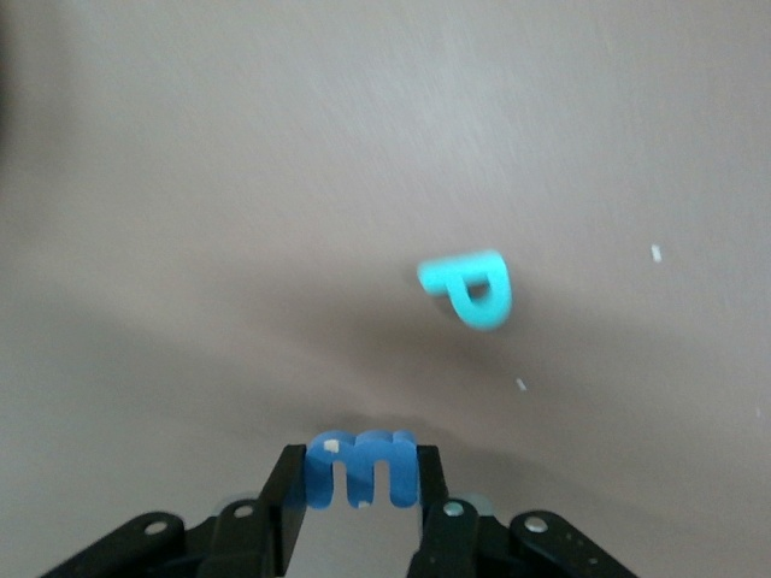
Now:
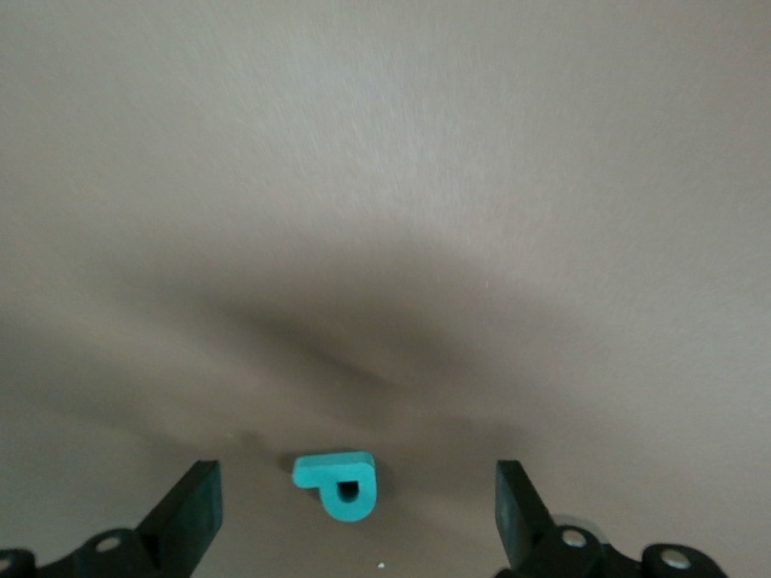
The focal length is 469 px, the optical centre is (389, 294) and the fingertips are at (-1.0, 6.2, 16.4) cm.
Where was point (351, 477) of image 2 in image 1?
[480, 273]
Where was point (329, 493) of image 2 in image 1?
[459, 295]
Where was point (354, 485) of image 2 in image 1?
[485, 284]
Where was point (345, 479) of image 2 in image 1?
[474, 276]
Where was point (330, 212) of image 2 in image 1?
out of view
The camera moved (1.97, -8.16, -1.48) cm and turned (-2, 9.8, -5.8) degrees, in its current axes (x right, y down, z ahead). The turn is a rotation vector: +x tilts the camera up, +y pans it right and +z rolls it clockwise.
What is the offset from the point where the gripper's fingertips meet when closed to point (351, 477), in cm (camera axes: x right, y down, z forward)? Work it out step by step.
Same point in image 1: (480, 273)
Lens distortion: small
With the camera's turn undone = (480, 273) rotated by (2, -9.8, 5.8) degrees = (401, 262)
Parallax in y = 262 − 477 = -215 px
Pixels from centre = 262 − 294 = -32 px
Depth = (focal length × move down − pixels from centre × move ahead) ÷ parallax = (469 × (-8.16) − (-32) × (-1.48)) ÷ (-215) = (-3827.04 − 47.36) ÷ (-215) = -3874.4 ÷ (-215) = 18.0 cm
Right of the camera = (x − centre x) × depth ÷ focal length = (351 − 389) × 18.0 ÷ 469 = -1.5 cm
Down from the camera = (y − centre y) × depth ÷ focal length = (477 − 294) × 18.0 ÷ 469 = 7.0 cm
From the fingertips = (right, down, depth) − fingertips = (-1.5, 7.0, 18.0) − (-1.0, 6.2, 16.4) = (-0.5, 0.8, 1.6) cm
If I closed now, would that point be between the fingertips? maybe
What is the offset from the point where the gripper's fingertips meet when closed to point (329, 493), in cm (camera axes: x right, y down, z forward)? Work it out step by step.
Same point in image 1: (459, 295)
Lens distortion: small
With the camera's turn undone = (459, 295) rotated by (2, -9.8, 5.8) degrees = (379, 282)
Parallax in y = 282 − 493 = -211 px
Pixels from centre = 282 − 294 = -12 px
Depth = (focal length × move down − pixels from centre × move ahead) ÷ parallax = (469 × (-8.16) − (-12) × (-1.48)) ÷ (-211) = (-3827.04 − 17.76) ÷ (-211) = -3844.8 ÷ (-211) = 18.2 cm
Right of the camera = (x − centre x) × depth ÷ focal length = (329 − 389) × 18.2 ÷ 469 = -2.3 cm
Down from the camera = (y − centre y) × depth ÷ focal length = (493 − 294) × 18.2 ÷ 469 = 7.7 cm
From the fingertips = (right, down, depth) − fingertips = (-2.3, 7.7, 18.2) − (-1.0, 6.2, 16.4) = (-1.3, 1.5, 1.8) cm
If I closed now, would that point be between the fingertips? no
